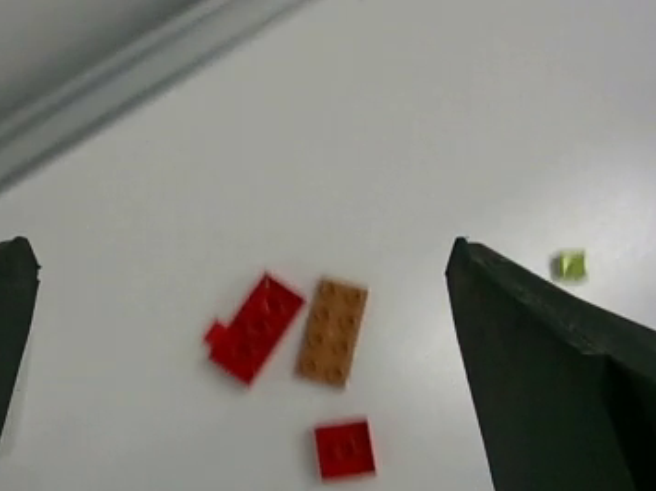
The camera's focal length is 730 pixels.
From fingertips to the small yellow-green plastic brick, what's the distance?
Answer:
367 mm.
